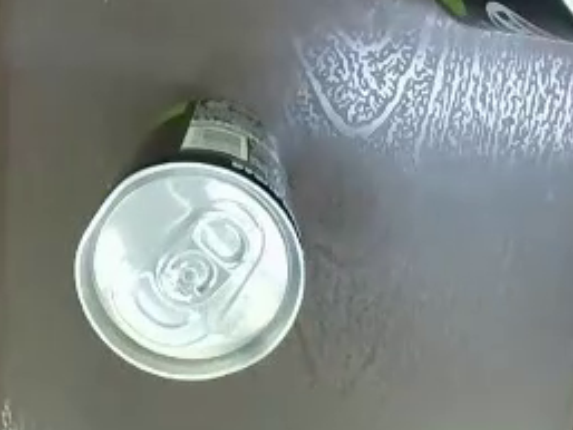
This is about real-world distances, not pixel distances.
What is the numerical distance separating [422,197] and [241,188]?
138 millimetres

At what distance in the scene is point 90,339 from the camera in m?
0.31

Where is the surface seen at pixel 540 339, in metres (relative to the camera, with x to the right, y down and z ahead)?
(0.105, 0.051, 0.320)

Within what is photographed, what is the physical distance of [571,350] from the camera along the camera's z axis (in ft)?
1.06

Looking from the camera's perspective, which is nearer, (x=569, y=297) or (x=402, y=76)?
(x=402, y=76)

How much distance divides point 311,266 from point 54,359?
0.11m

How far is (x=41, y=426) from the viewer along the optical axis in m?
0.32

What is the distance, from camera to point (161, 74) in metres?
0.28

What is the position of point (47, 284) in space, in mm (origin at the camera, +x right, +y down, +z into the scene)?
(-93, 27, 304)

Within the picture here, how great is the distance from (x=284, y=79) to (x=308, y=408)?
0.13 meters

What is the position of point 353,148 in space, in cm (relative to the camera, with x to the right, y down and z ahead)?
(2.5, -2.5, 29.4)

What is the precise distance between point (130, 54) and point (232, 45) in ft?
0.12

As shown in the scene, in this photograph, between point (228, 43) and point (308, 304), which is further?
point (308, 304)

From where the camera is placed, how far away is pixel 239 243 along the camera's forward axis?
0.18 m

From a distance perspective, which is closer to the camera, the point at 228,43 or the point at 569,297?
the point at 228,43

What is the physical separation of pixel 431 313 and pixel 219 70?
0.12 meters

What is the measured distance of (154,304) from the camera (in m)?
0.18

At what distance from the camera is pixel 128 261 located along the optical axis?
0.594 ft

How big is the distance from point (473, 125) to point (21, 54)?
0.17m

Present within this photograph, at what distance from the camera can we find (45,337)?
31.0 cm

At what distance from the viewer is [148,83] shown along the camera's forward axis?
0.28 meters
